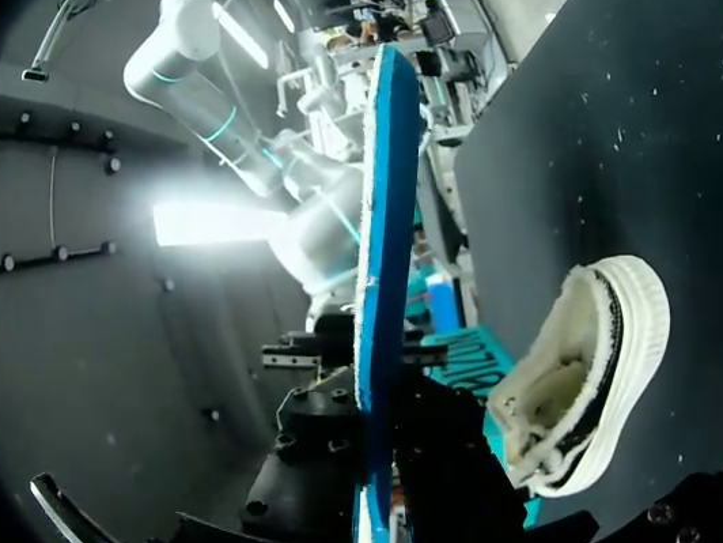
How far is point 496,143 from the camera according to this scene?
0.963 feet

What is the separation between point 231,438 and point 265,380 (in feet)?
3.606

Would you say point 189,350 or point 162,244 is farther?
point 189,350

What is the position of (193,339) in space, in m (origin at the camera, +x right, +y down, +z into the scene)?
(-1.824, 0.742, 2.680)

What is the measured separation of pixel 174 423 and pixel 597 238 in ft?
10.432

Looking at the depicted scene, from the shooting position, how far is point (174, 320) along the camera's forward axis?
2.462 m

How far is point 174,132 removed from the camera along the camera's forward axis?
2.363m

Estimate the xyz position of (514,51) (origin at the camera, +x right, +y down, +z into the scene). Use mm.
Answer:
(820, -1210, 1063)

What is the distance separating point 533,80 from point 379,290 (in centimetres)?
23.2

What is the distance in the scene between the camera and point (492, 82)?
4.464 ft

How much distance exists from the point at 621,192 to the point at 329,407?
18.8 centimetres

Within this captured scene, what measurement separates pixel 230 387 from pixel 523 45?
13.535 ft

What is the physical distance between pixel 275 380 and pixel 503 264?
4.275m

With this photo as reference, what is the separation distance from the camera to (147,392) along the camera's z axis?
1907mm

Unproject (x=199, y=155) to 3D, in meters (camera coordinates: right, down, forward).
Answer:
(-1.933, -1.330, 2.800)

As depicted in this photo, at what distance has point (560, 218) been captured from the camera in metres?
0.196

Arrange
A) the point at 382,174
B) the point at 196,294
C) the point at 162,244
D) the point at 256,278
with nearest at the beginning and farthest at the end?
the point at 382,174
the point at 162,244
the point at 196,294
the point at 256,278

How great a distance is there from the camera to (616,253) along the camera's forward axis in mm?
131

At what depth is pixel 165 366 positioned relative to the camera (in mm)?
2209

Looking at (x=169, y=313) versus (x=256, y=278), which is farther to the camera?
(x=256, y=278)

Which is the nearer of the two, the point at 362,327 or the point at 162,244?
the point at 362,327

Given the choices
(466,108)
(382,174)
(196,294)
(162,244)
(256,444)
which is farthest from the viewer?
(256,444)

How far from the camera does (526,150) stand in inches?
8.83
